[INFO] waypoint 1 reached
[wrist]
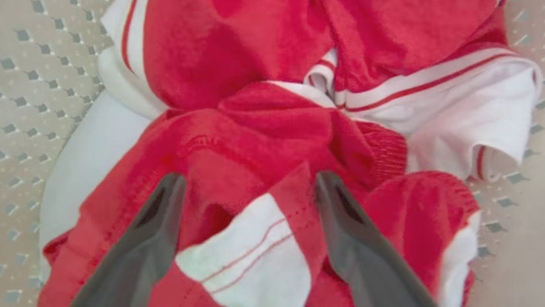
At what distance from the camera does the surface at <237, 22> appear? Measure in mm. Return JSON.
{"result_mm": 128}
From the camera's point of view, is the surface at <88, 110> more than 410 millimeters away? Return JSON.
{"result": false}
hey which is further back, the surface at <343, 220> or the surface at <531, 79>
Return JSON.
{"result": "surface at <531, 79>"}
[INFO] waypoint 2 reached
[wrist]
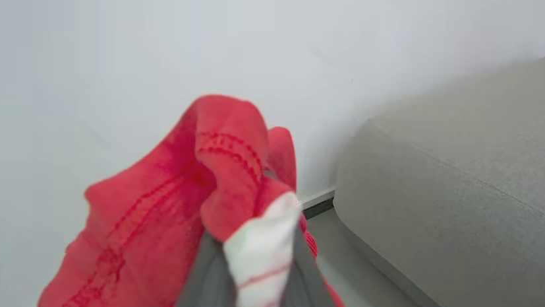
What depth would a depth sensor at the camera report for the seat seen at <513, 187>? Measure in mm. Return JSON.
{"result_mm": 444}
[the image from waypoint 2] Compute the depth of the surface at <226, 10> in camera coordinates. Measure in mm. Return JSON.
{"result_mm": 500}
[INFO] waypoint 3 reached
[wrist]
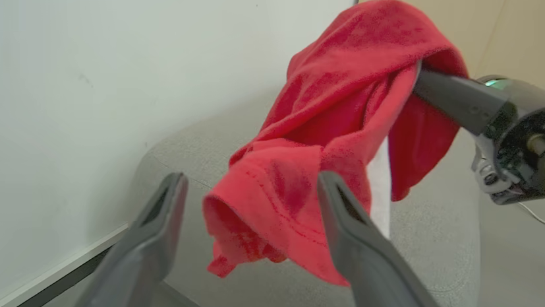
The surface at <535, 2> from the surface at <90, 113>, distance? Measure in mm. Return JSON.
{"result_mm": 1386}
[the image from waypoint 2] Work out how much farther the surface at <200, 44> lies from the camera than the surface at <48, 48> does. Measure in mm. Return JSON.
{"result_mm": 115}
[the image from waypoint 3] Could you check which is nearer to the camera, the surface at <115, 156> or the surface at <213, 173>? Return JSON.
{"result": "surface at <213, 173>"}
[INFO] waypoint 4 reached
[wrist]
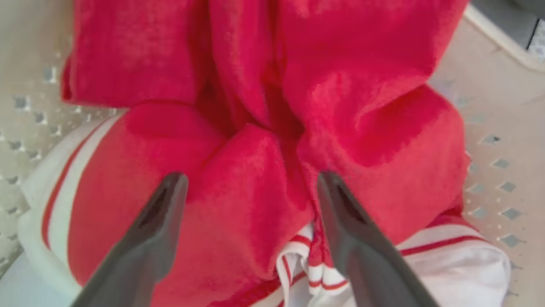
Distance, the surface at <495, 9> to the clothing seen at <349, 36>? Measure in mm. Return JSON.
{"result_mm": 290}
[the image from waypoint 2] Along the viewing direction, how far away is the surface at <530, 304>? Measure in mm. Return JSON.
{"result_mm": 414}
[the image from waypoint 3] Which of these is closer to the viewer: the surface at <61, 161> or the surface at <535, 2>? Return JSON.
{"result": "surface at <61, 161>"}
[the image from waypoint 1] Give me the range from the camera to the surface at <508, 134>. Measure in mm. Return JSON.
{"result_mm": 139}
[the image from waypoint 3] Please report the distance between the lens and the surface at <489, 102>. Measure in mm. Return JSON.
{"result_mm": 180}
